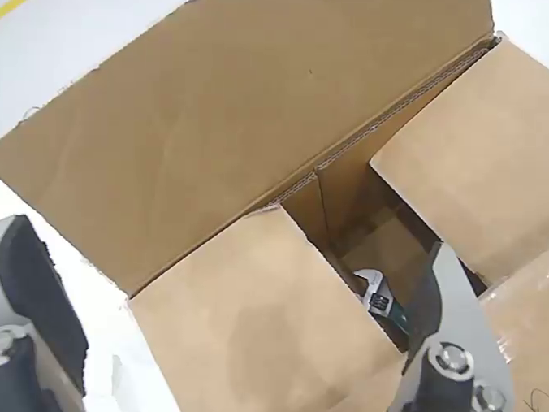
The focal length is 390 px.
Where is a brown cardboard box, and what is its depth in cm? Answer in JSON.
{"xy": [270, 88], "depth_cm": 22.3}
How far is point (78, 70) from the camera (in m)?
1.542
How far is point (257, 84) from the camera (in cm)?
21.9
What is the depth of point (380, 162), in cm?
26.2
